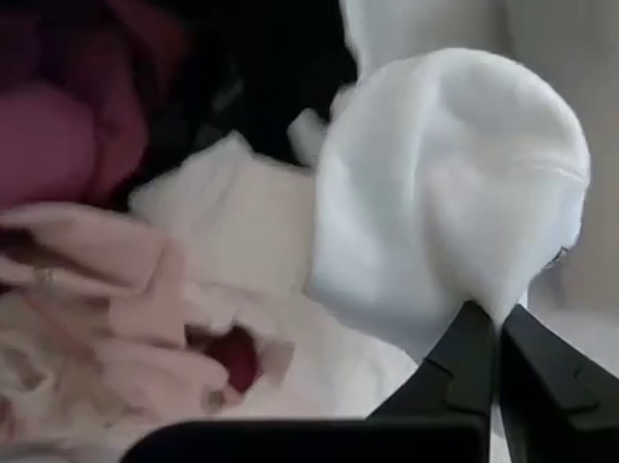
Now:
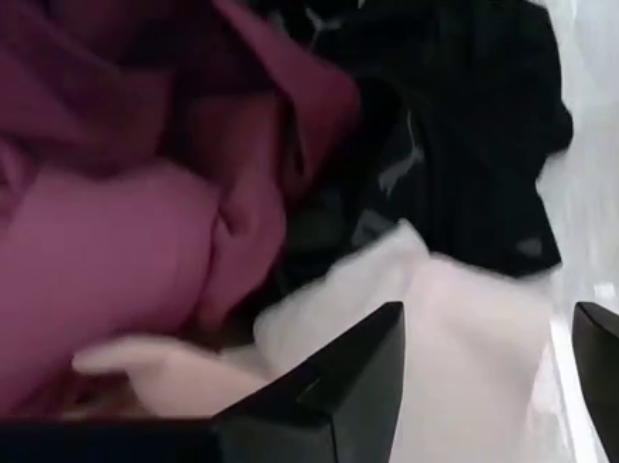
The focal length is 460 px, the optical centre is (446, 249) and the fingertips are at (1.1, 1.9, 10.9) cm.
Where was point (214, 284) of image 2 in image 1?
[100, 167]
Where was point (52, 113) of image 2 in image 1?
out of view
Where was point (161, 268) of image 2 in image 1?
[64, 157]
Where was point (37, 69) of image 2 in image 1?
out of view
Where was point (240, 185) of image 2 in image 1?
[111, 100]
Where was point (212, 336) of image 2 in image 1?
[98, 202]
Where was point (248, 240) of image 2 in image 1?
[122, 140]
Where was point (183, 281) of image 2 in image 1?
[78, 166]
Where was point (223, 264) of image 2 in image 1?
[106, 155]
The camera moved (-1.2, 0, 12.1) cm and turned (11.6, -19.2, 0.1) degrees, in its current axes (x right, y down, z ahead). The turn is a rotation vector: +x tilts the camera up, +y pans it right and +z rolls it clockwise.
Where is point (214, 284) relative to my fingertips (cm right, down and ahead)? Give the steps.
In image 1: (100, 167)
Lens distortion: small
With the camera's turn undone = (100, 167) rotated by (-11.6, 19.2, -0.1) degrees = (302, 268)
Shift in x = 302 - 214 = 88 px
Pixels from centre = 302 - 446 = -144 px
Depth = (focal length × move right - pixels from centre × move ahead) / shift = (460 × (-1.2) - (-144) × 12.1) / 88 = (-552 - (-1742.4)) / 88 = 1190.4 / 88 = 13.5 cm
Right of the camera = (x - centre x) × depth / focal length = (214 - 446) × 13.5 / 460 = -6.8 cm
Down from the camera = (y - centre y) × depth / focal length = (284 - 249) × 13.5 / 460 = 1.0 cm
Offset = (right, down, depth) - fingertips = (-6.8, 1.0, 13.5) - (1.1, 1.9, 10.9) = (-7.9, -0.9, 2.6) cm
Between the fingers? no
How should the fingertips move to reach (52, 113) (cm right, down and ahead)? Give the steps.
In image 1: out of view, so can't triangulate
Estimated depth ≈ 12.8 cm
Right of the camera = (x - centre x) × depth / focal length = (52 - 446) × 12.8 / 460 = -11.0 cm
Down from the camera = (y - centre y) × depth / focal length = (113 - 249) × 12.8 / 460 = -3.8 cm
Offset = (right, down, depth) - fingertips = (-11.0, -3.8, 12.8) - (1.1, 1.9, 10.9) = (-12.1, -5.7, 1.9) cm
Between the fingers? no
